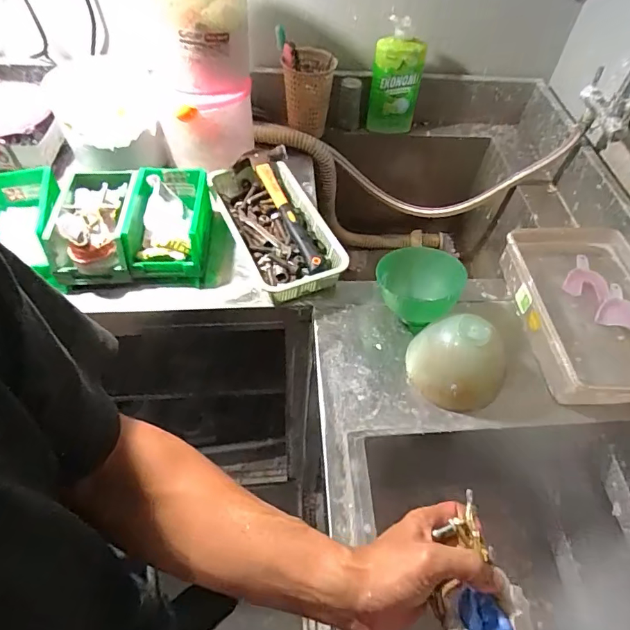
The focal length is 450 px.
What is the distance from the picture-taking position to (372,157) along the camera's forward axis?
1.016 m

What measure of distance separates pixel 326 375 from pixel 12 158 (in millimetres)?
632

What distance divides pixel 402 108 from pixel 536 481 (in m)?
0.706

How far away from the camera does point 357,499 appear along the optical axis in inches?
20.49

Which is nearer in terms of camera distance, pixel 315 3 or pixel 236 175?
pixel 236 175

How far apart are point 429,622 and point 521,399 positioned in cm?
39.3

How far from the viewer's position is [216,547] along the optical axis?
36.0cm

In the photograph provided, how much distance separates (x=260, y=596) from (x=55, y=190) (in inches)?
25.40

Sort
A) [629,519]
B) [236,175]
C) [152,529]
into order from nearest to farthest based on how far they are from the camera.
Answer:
[152,529]
[629,519]
[236,175]

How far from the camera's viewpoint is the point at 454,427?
0.568m

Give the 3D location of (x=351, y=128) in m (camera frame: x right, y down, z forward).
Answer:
(0.077, -0.391, 0.925)

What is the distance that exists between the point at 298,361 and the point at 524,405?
1.145 feet

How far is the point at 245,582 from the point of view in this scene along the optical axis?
0.352 meters

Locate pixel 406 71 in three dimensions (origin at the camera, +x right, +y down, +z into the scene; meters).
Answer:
(0.173, -0.461, 0.824)

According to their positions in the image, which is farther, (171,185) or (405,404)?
(171,185)

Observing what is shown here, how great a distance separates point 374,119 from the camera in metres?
0.911

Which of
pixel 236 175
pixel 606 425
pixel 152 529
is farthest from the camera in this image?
pixel 236 175

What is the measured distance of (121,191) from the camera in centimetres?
67.1

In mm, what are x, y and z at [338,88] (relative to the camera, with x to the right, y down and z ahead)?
(48, -444, 861)

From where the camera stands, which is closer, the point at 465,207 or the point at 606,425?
the point at 606,425

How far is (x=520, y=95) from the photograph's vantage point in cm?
87.0

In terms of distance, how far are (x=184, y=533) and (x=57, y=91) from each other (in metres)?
0.878

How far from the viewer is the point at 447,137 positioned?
914 millimetres
